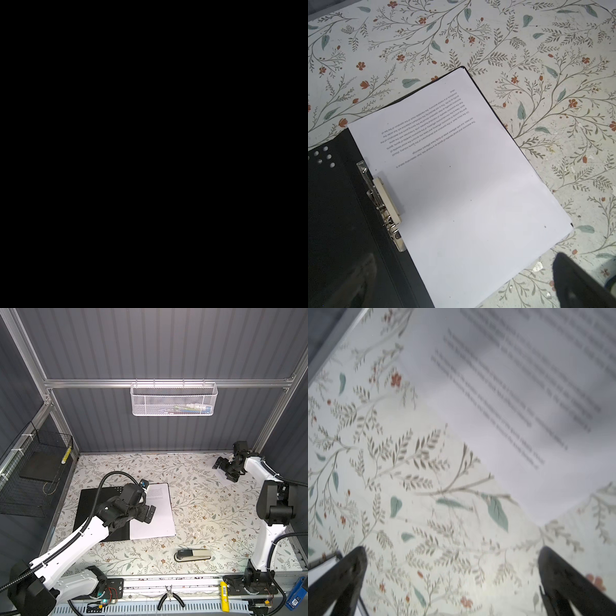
Measured against the claw, the silver metal clip @ (384, 203) lies left.
The image puts the silver metal clip @ (384, 203) at a depth of 9.7 inches.
